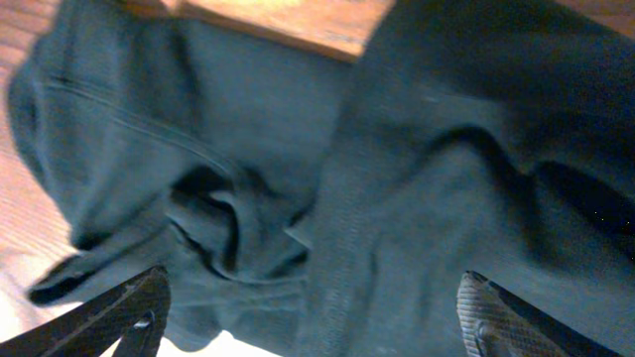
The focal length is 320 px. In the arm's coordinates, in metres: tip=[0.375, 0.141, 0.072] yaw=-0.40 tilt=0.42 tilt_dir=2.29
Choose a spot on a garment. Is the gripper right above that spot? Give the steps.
Garment: at (349, 169)
Spot straight below the gripper: (362, 225)
Offset right in the picture: about -0.007 m
Offset up in the picture: about 0.025 m
Picture right, in the arm's axes = (cos(yaw), sin(yaw)) = (cos(-0.40), sin(-0.40)) = (0.921, -0.389)
Picture up, in the arm's axes = (-sin(yaw), cos(yaw)) = (0.389, 0.921)
Move = offset right * picture right + offset up * picture up = -0.007 * (0.921, -0.389) + 0.025 * (0.389, 0.921) = (0.003, 0.026) m
Goal = tip + move = (0.375, 0.141) + (0.003, 0.026) = (0.378, 0.167) m
Length of the move = sqrt(0.003^2 + 0.026^2) = 0.026 m
Lined up (within 0.02 m)? 0.026 >= 0.02, so no
